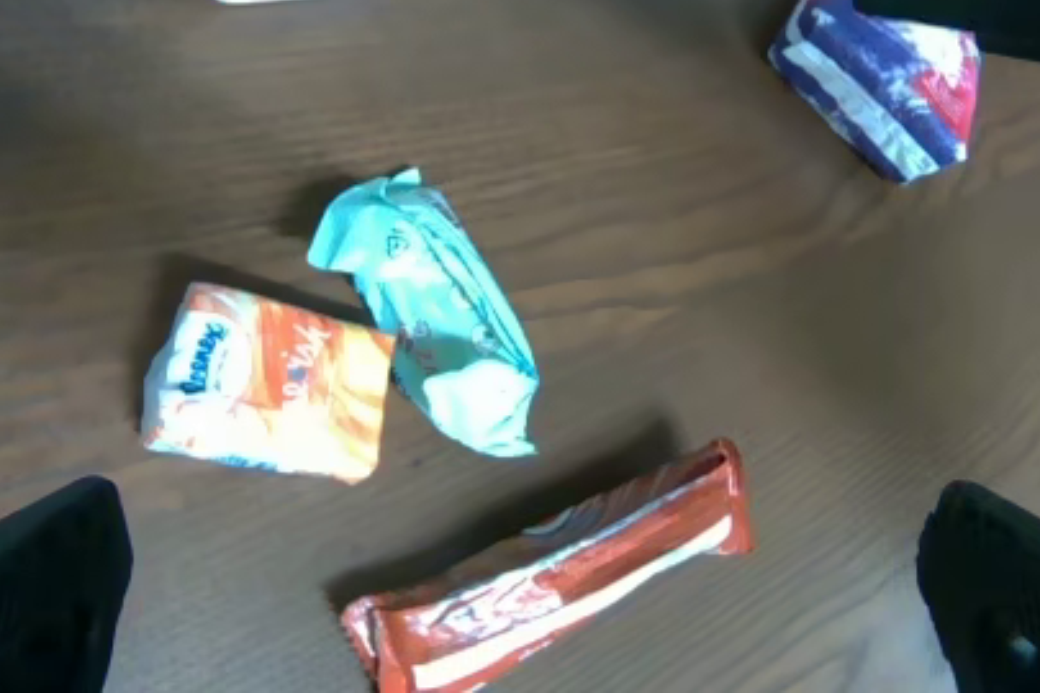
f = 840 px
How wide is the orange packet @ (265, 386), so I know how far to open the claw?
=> approx. 7.4 centimeters
